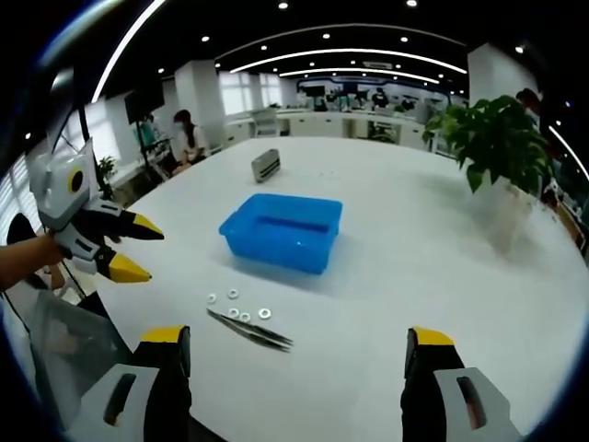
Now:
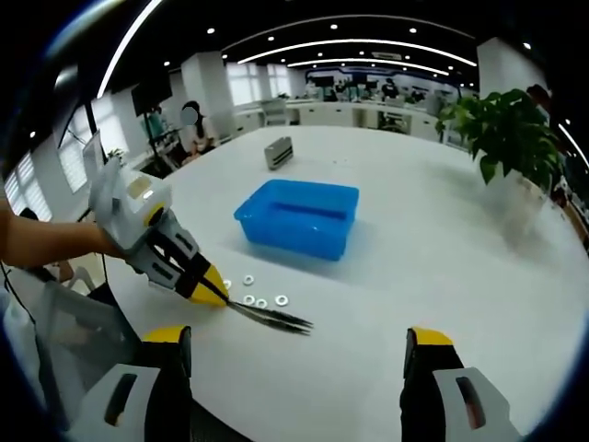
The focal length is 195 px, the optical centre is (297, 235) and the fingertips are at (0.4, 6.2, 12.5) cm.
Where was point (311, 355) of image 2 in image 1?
[295, 368]
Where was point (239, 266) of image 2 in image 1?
[224, 280]
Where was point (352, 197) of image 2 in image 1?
[335, 211]
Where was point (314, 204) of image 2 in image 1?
[298, 218]
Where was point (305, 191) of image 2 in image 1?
[289, 205]
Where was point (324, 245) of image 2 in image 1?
[307, 259]
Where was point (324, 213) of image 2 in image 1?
[308, 226]
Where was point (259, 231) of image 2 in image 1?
[244, 246]
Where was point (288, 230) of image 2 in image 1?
[271, 245]
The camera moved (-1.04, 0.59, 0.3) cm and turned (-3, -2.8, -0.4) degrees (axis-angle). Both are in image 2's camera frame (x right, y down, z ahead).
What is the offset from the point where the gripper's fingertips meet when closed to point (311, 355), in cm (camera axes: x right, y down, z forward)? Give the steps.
In image 1: (295, 368)
Lens distortion: too large to triangulate
Depth: about 17.2 cm
Right of the camera: about 1.5 cm
Down from the camera: about 12.2 cm
From the fingertips = (right, down, depth) - fingertips = (1.5, 12.2, 17.2) - (0.4, 6.2, 12.5) = (1.1, 6.0, 4.7) cm
Between the fingers? no
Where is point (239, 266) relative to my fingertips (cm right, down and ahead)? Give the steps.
In image 1: (224, 280)
Lens distortion: small
Corrected for the turn = (224, 280) rotated by (3, 2.8, 0.4) degrees = (235, 268)
Shift in x = 235 - 239 = -4 px, too small to triangulate
Depth: about 27.3 cm
Right of the camera: about -8.3 cm
Down from the camera: about 4.5 cm
From the fingertips = (right, down, depth) - fingertips = (-8.3, 4.5, 27.3) - (0.4, 6.2, 12.5) = (-8.7, -1.7, 14.8) cm
Between the fingers? no
